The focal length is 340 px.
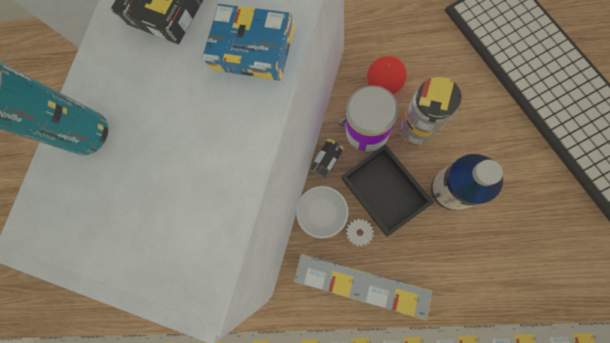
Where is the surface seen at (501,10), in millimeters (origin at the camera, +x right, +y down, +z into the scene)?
(338, -278, 602)

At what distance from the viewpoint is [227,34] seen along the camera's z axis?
1.188ft

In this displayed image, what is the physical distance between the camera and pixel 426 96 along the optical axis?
456 mm

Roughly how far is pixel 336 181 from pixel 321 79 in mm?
179

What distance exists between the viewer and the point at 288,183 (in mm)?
465

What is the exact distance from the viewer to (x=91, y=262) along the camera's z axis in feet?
1.182

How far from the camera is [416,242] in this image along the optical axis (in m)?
0.559

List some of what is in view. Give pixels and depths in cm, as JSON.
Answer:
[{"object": "box", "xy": [249, 41], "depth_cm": 35.7}, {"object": "keyboard", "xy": [554, 88], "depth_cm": 56.5}, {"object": "battery", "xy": [327, 158], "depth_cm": 56.9}]

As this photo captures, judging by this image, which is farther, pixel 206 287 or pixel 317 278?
pixel 317 278

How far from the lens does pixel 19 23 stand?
2.435 feet

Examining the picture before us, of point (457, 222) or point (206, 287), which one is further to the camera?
point (457, 222)

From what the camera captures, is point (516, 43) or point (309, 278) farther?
point (516, 43)

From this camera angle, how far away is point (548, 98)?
563 mm

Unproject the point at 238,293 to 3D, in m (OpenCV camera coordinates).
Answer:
(-0.070, 0.128, 0.358)

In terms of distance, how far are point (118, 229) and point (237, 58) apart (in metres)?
0.222

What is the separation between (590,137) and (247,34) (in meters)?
0.546

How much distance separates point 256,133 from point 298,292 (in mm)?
313

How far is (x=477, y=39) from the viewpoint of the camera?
60.0 centimetres
